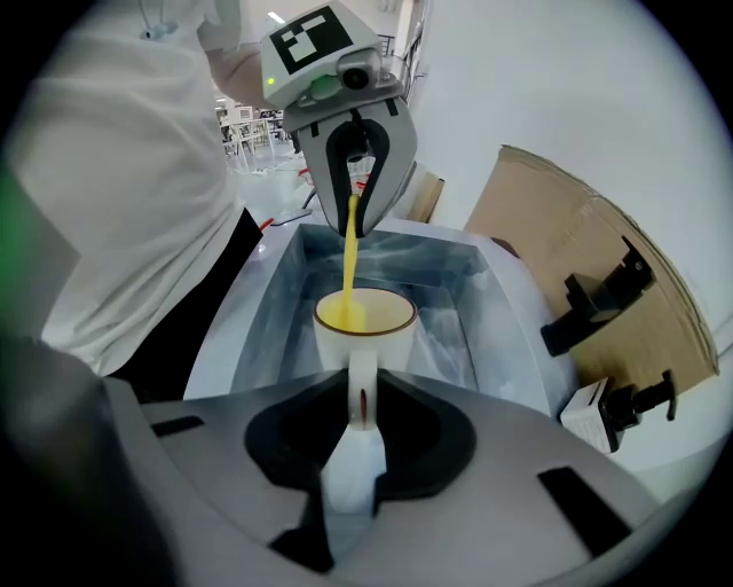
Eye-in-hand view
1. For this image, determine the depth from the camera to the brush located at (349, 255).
13.6 cm
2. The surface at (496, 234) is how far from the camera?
38.5 cm
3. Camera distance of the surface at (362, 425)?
9.4 cm
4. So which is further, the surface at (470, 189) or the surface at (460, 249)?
The surface at (470, 189)
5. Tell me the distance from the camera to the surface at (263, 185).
184.8 cm
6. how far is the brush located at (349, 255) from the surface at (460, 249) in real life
26.8 cm
